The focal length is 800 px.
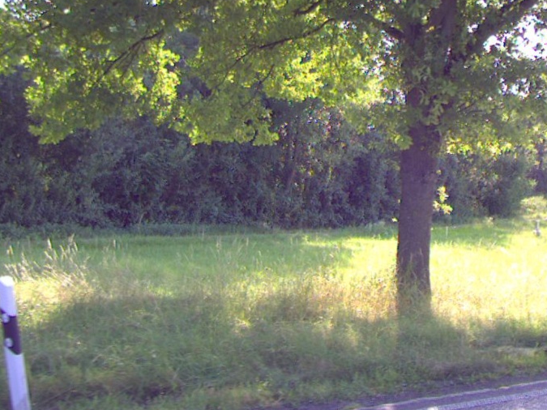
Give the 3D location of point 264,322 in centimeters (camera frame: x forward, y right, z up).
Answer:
(931, -10, -131)

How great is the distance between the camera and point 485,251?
28072mm

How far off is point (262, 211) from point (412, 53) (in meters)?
25.8

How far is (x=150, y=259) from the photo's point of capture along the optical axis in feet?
67.7

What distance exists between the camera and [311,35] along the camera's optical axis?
15.2 metres

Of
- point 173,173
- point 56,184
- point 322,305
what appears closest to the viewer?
point 322,305

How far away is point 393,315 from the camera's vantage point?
9.63 meters

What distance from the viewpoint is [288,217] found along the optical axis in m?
39.8

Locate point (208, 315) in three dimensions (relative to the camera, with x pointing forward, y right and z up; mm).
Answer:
(9778, -797, -1304)

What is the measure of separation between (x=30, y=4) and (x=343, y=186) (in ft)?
109

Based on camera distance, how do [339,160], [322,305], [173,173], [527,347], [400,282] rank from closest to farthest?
[527,347], [322,305], [400,282], [173,173], [339,160]

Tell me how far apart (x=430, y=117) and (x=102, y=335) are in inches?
228

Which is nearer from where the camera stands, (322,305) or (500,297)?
(322,305)

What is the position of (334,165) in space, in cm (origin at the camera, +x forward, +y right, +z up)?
(4380, 331, 209)

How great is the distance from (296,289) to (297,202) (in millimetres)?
31004

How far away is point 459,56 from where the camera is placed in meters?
11.3

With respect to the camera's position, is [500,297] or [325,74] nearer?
[500,297]

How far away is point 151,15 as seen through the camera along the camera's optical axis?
1053cm

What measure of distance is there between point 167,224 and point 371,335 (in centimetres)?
2366

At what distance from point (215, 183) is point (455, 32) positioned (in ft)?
83.7

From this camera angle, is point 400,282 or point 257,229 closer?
point 400,282

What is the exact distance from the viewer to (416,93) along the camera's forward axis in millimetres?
11593

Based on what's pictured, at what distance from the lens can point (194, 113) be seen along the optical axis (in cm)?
1509
